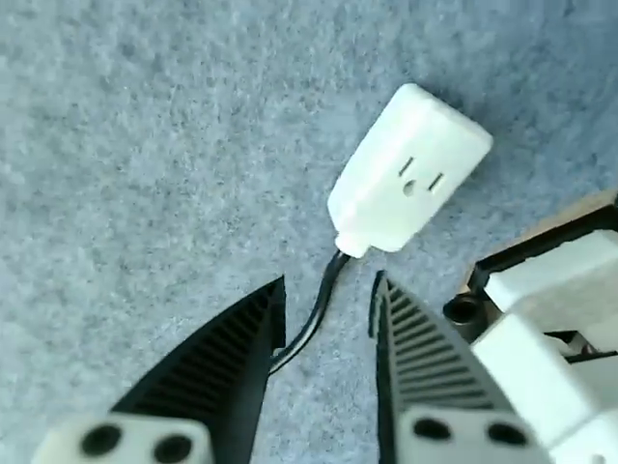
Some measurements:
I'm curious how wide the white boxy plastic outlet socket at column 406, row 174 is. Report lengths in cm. 3 cm.
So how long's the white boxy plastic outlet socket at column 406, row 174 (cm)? 6 cm.
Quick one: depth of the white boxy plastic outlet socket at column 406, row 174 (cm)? 13 cm.
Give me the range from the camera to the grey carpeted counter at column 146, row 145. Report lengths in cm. 13 cm.
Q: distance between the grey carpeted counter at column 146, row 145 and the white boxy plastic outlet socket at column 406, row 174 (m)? 0.08 m.
